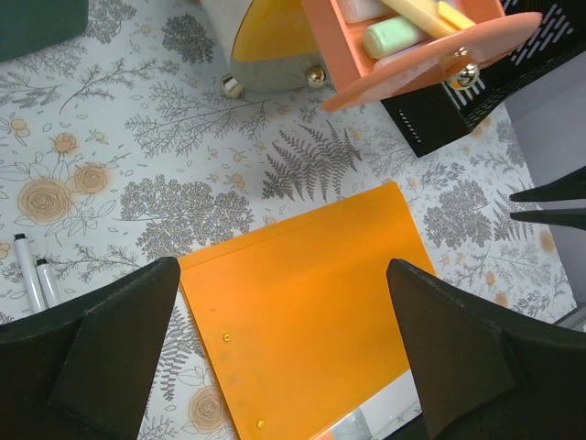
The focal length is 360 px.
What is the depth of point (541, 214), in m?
0.252
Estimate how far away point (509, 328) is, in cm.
7.6
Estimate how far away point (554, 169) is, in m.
0.636
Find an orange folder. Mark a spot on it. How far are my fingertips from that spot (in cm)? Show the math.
Where the fingertips would meet: at (282, 266), depth ≈ 14.9 cm
Orange folder: at (287, 298), depth ≈ 37.9 cm
Forward = object depth − fingertip depth = 37.9 − 14.9 = 23.0 cm
Right of the fingertips ≈ 0.4 cm
Down from the fingertips ≈ 6.1 cm
Total distance = √(forward² + right² + down²) = √(23.0² + 0.4² + 6.1²) = 23.8 cm
